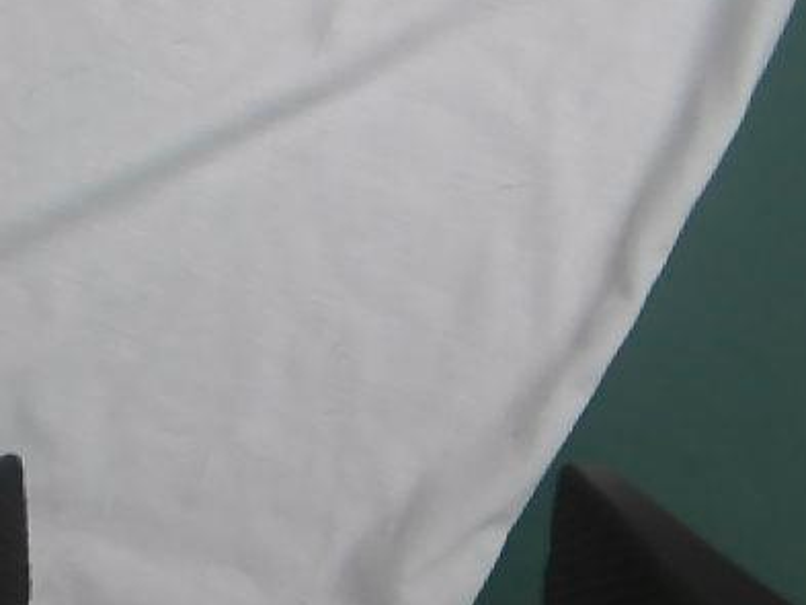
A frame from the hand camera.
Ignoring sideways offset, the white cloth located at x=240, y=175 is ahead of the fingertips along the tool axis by 19.5 cm.
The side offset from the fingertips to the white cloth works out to 1.3 cm to the left.
